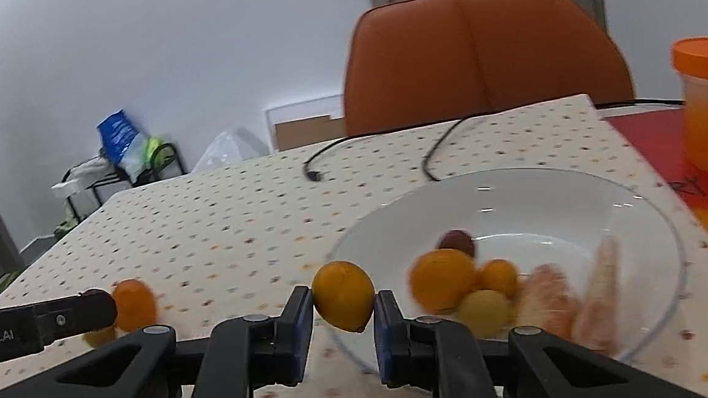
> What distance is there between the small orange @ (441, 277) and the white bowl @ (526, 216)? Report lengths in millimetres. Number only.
97
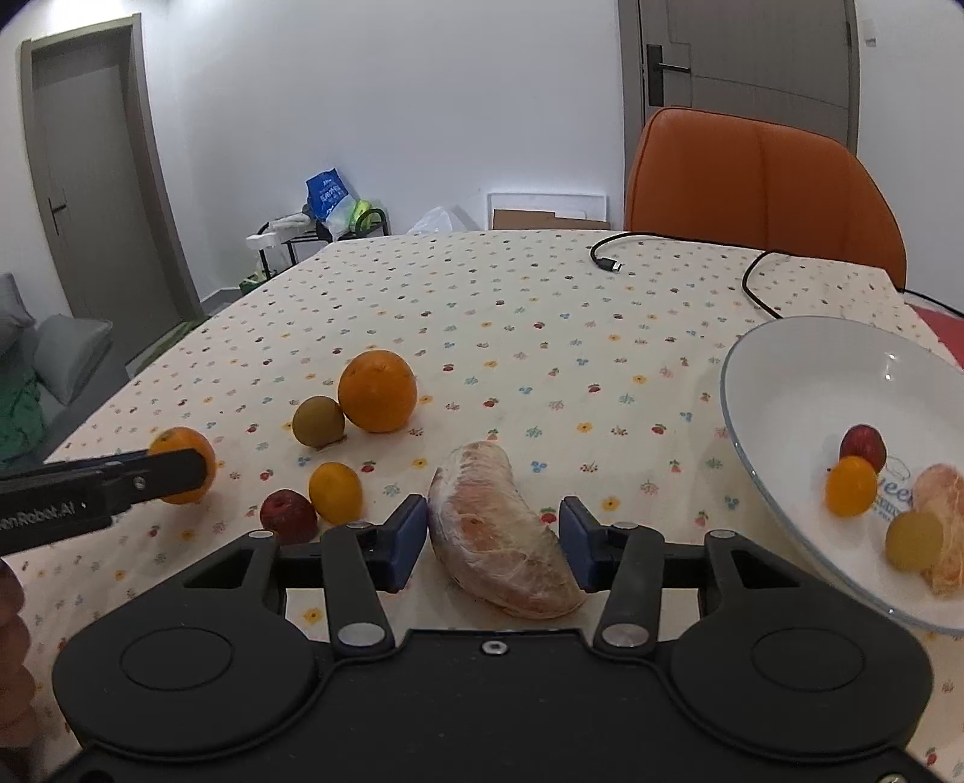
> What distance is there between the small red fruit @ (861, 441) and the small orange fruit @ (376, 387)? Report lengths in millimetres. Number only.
226
